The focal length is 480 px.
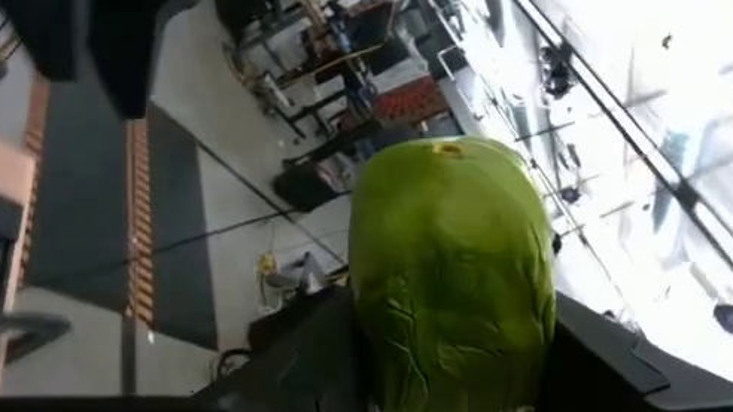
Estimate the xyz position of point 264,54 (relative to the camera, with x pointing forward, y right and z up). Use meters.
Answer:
(3.971, -0.810, 1.223)

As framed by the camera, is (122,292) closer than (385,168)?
No

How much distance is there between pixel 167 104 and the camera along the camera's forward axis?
107.29 inches

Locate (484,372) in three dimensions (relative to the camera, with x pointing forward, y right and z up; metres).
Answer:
(0.081, 0.020, -0.029)

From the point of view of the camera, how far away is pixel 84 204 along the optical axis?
1.892 metres

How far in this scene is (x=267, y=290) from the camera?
2.891 m

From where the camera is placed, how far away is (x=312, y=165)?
375.3cm

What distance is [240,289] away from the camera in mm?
2640

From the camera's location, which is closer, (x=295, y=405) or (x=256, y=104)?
(x=295, y=405)

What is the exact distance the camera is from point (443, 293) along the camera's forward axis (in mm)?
79

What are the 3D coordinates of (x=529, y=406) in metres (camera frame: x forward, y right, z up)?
(0.084, 0.029, -0.036)

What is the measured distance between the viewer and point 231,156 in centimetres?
320.2

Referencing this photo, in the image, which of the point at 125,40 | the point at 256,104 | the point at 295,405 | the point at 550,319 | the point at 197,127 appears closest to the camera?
the point at 295,405

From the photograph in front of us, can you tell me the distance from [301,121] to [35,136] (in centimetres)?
246.0

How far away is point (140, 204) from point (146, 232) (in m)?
0.139

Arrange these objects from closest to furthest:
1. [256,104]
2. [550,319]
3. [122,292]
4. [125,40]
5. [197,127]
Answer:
[550,319] → [125,40] → [122,292] → [197,127] → [256,104]

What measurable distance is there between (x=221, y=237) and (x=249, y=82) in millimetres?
1741

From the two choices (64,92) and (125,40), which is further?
(64,92)

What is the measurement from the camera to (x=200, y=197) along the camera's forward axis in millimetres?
2661

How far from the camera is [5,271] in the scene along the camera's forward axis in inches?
23.10

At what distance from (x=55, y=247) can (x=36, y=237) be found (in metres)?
0.069

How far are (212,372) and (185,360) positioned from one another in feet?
0.544

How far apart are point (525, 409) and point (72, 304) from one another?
1852mm
